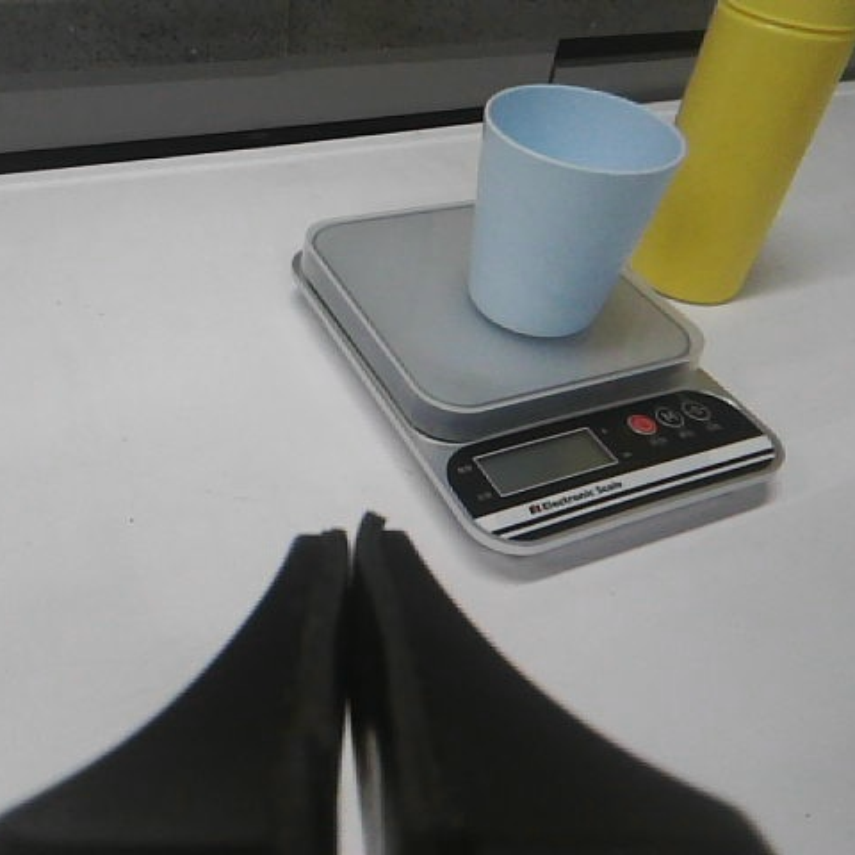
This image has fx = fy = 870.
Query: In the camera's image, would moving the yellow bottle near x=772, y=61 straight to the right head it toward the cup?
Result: no
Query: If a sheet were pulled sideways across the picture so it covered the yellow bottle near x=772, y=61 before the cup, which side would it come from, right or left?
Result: right
